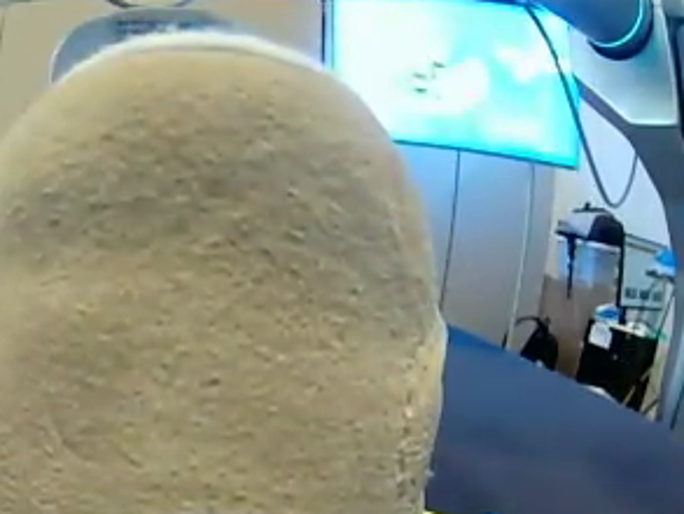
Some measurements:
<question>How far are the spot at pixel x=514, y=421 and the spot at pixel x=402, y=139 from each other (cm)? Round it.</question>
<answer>around 176 centimeters</answer>
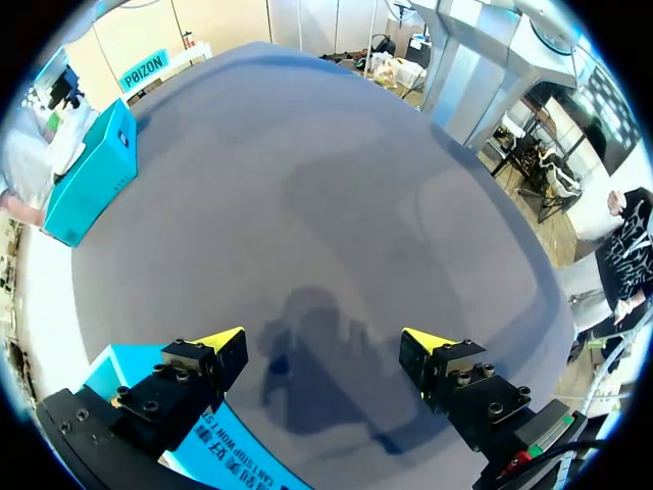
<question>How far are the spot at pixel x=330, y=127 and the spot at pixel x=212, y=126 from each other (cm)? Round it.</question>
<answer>around 27 centimeters</answer>
